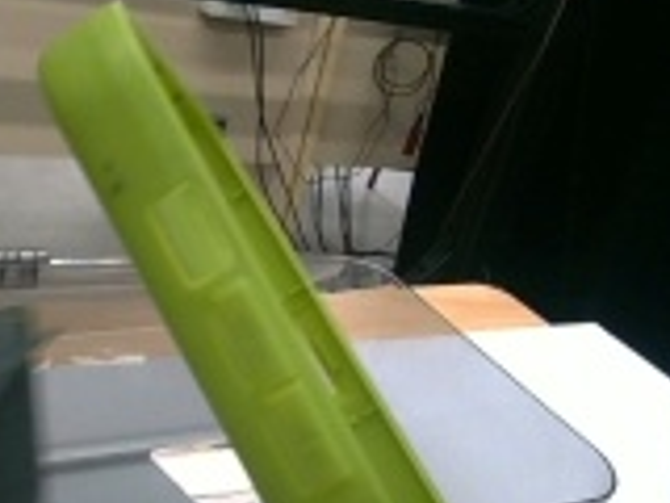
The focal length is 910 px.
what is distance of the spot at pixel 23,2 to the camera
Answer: roughly 1.38 m
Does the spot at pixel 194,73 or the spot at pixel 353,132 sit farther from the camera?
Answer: the spot at pixel 353,132
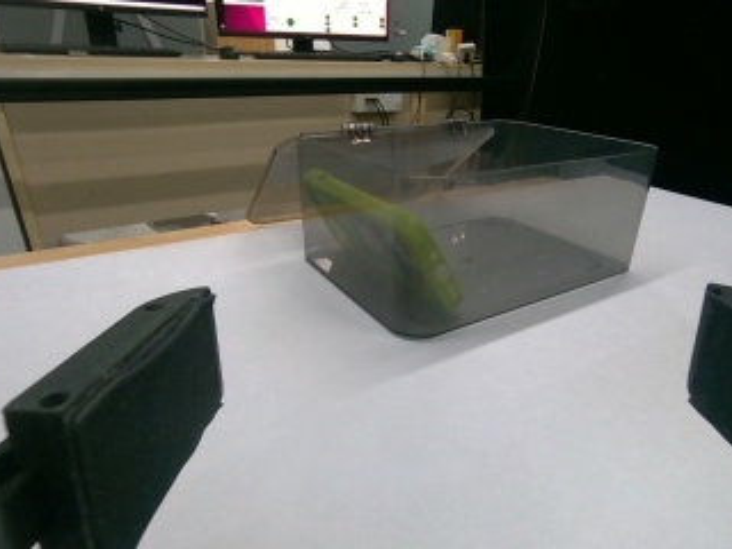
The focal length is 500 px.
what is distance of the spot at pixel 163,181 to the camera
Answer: roughly 1.43 m
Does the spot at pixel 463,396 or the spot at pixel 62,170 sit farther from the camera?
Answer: the spot at pixel 62,170
